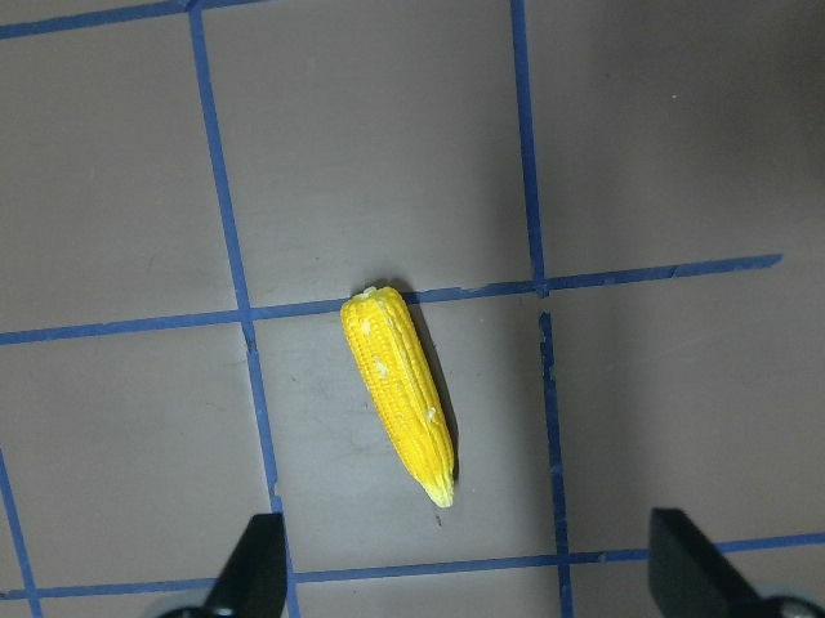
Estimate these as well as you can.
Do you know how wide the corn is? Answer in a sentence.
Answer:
To fit around the corn, the fingers should spread 4.7 cm.
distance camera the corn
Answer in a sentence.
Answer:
The picture puts the corn at a depth of 42.7 cm.
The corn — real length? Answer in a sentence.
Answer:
The actual length of the corn is close to 18.0 cm.
